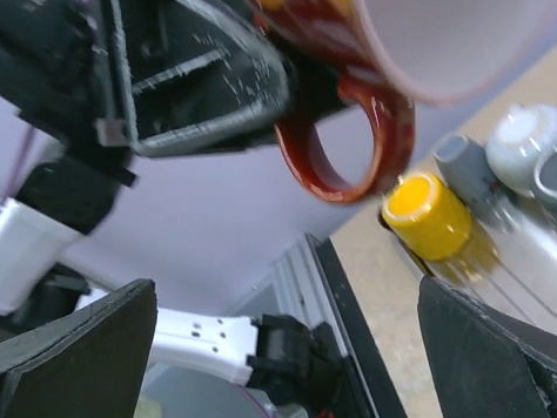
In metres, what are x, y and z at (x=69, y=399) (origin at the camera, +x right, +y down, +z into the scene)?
(-0.041, 0.038, 0.090)

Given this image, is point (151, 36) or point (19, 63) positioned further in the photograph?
point (19, 63)

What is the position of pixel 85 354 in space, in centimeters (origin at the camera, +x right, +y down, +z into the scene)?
(-4.1, 3.1, 9.7)

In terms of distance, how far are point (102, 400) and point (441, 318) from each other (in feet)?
0.286

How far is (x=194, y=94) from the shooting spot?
0.172 m

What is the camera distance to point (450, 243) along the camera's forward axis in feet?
1.869

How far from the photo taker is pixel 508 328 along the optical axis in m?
0.094

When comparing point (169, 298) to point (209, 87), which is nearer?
point (209, 87)

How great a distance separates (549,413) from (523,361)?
1.0 centimetres

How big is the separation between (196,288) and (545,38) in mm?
688

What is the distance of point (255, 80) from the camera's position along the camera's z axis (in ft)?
0.458

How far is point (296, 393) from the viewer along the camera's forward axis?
526 mm

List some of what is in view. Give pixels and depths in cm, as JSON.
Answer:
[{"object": "yellow cup", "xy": [428, 215], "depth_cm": 54.2}]

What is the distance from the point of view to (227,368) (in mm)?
493

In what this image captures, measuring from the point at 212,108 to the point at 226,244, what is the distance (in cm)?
64.4

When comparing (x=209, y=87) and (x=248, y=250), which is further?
(x=248, y=250)

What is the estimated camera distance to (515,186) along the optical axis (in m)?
0.521

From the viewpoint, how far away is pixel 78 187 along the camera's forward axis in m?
0.305
